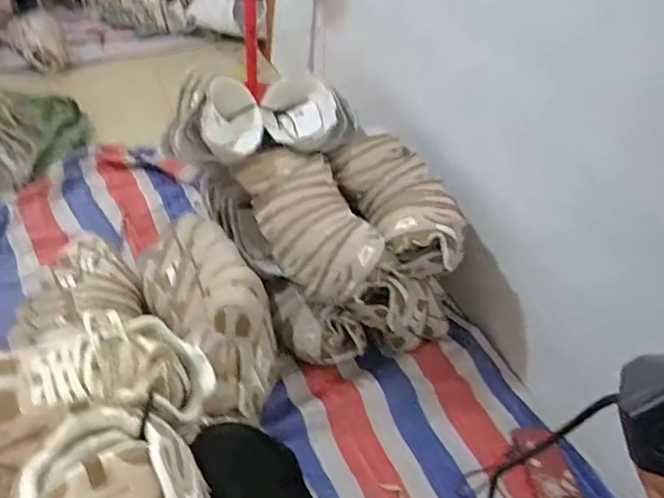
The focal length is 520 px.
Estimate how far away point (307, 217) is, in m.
0.911
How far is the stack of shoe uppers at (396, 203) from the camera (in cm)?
101.7
